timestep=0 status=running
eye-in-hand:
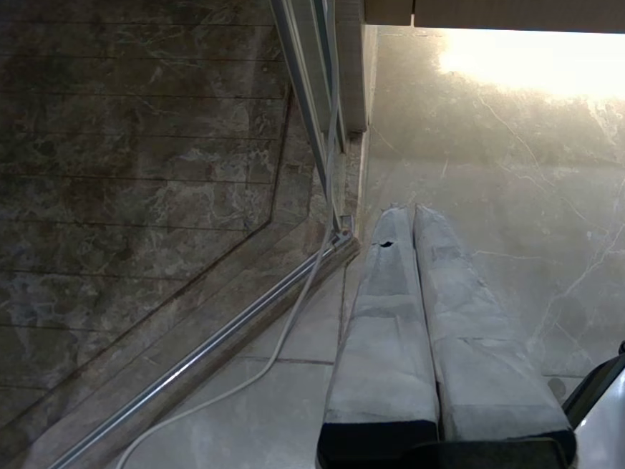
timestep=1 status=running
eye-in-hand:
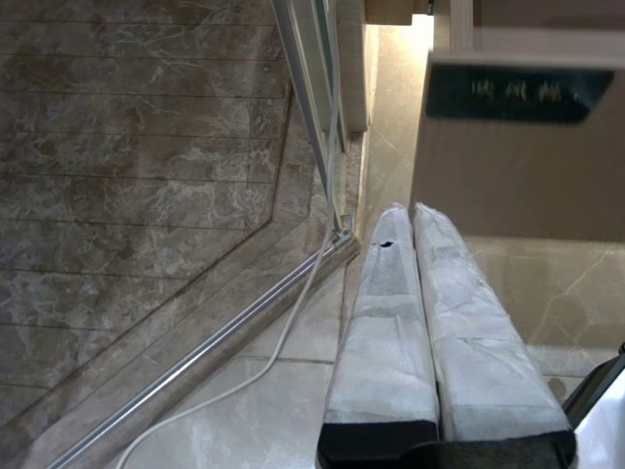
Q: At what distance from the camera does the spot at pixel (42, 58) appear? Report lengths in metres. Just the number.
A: 0.864
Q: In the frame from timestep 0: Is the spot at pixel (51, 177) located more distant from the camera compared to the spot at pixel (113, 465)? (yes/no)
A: Yes.
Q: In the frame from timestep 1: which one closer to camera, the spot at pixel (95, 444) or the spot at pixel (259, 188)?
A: spot at pixel (95, 444)
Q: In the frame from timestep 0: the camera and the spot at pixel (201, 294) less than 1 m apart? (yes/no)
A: Yes.
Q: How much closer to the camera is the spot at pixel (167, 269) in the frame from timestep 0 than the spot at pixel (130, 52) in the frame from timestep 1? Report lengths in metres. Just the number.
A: 0.180
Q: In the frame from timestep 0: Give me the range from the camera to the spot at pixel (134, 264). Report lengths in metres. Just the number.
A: 0.673
